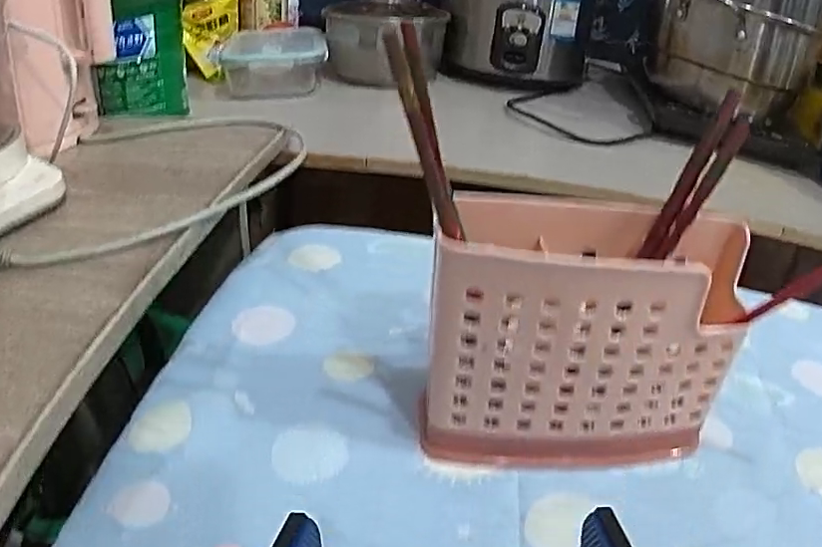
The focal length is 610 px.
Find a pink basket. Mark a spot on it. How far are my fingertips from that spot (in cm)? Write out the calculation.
Where the fingertips would meet: at (446, 521), depth ≈ 13.1 cm
Pink basket: at (571, 351), depth ≈ 31.8 cm
Forward = object depth - fingertip depth = 31.8 - 13.1 = 18.7 cm
Right of the fingertips ≈ 6.5 cm
Down from the fingertips ≈ -4.0 cm
Distance = √(forward² + right² + down²) = √(18.7² + 6.5² + (-4.0)²) = 20.2 cm
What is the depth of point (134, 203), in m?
0.458
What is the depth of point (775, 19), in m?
0.637
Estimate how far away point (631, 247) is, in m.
0.344
